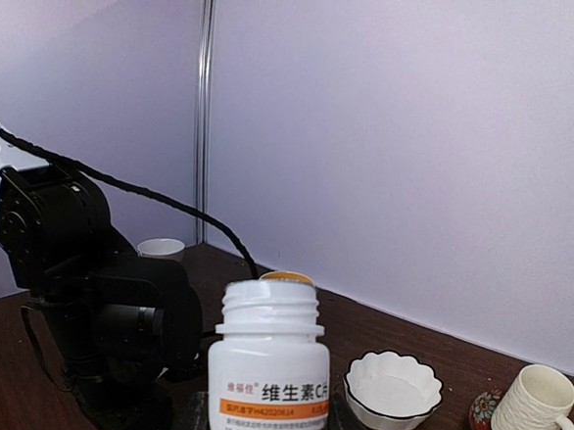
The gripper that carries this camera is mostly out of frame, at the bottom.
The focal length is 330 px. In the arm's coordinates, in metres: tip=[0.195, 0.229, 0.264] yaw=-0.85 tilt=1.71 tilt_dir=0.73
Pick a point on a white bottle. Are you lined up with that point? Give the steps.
White bottle: pixel (267, 367)
Where the gripper would land if lowered vertically: (270, 411)
Offset right in the picture ≈ -0.002 m
Offset up in the picture ≈ -0.010 m (measured parallel to the ground, though from here the point appears above the landing spot)
Picture right, in the arm's axes = (cos(yaw), sin(yaw)) = (cos(-0.85), sin(-0.85)) = (0.660, -0.751)
Picture up, in the arm's axes = (-sin(yaw), cos(yaw)) = (0.751, 0.660)
Move = offset right × picture right + offset up × picture up = -0.002 × (0.660, -0.751) + (-0.010) × (0.751, 0.660) = (-0.009, -0.005) m
Goal = tip + move = (0.195, 0.229) + (-0.009, -0.005) = (0.186, 0.224) m
Distance to move = √((-0.009)² + (-0.005)²) = 0.010 m
Lined up (within 0.02 m)? 0.010 < 0.02, so yes
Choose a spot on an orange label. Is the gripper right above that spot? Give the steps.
Orange label: pixel (235, 408)
Where the gripper would land if lowered vertically: (270, 411)
Offset right in the picture ≈ -0.010 m
Offset up in the picture ≈ -0.016 m
Picture right, in the arm's axes = (cos(yaw), sin(yaw)) = (cos(-0.85), sin(-0.85)) = (0.660, -0.751)
Picture up, in the arm's axes = (-sin(yaw), cos(yaw)) = (0.751, 0.660)
Move = offset right × picture right + offset up × picture up = -0.010 × (0.660, -0.751) + (-0.016) × (0.751, 0.660) = (-0.019, -0.003) m
Goal = tip + move = (0.195, 0.229) + (-0.019, -0.003) = (0.176, 0.226) m
Distance to move = √((-0.019)² + (-0.003)²) = 0.019 m
Lined up (within 0.02 m)? 0.019 < 0.02, so yes
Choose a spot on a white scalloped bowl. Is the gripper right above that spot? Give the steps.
White scalloped bowl: pixel (392, 389)
Where the gripper would land if lowered vertically: (270, 411)
Offset right in the picture ≈ 0.186 m
Offset up in the picture ≈ 0.271 m
Picture right, in the arm's axes = (cos(yaw), sin(yaw)) = (cos(-0.85), sin(-0.85)) = (0.660, -0.751)
Picture up, in the arm's axes = (-sin(yaw), cos(yaw)) = (0.751, 0.660)
Move = offset right × picture right + offset up × picture up = 0.186 × (0.660, -0.751) + 0.271 × (0.751, 0.660) = (0.326, 0.039) m
Goal = tip + move = (0.195, 0.229) + (0.326, 0.039) = (0.521, 0.268) m
Distance to move = √(0.326² + 0.039²) = 0.328 m
Lined up (within 0.02 m)? 0.328 ≥ 0.02, so no
